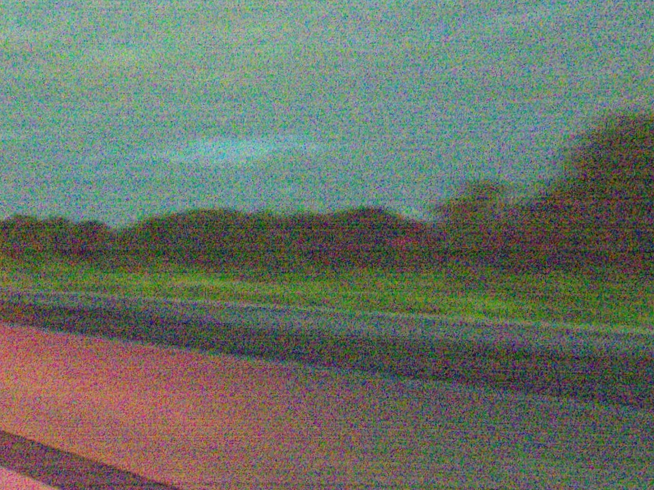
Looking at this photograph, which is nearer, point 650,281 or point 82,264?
point 650,281

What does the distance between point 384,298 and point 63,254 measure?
2566cm

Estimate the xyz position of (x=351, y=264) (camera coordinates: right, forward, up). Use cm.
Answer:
(102, 3166, -88)

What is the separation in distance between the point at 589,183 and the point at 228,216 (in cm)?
1784

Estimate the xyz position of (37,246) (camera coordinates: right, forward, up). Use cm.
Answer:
(-1994, 4462, -10)

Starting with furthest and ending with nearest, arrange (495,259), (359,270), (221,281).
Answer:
1. (221,281)
2. (359,270)
3. (495,259)

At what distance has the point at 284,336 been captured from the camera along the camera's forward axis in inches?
301

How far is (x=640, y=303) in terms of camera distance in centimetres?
2447

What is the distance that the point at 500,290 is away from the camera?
2719 cm

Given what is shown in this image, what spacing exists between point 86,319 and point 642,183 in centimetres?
2137

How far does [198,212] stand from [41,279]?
12684 mm

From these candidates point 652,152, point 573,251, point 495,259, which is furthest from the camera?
point 495,259

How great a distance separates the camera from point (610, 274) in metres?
25.8

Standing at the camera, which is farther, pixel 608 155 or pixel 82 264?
pixel 82 264

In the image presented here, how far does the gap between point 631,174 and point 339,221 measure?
12062 mm

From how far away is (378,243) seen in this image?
3074 cm

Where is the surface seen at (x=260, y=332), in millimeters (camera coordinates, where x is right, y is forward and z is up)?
(-809, 8151, -1019)

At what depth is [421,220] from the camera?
3138cm

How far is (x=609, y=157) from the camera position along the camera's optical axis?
2585 centimetres

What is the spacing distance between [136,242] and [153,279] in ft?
10.3

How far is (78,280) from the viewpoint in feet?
124

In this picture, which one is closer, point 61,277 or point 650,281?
point 650,281

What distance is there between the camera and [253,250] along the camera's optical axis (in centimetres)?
3437
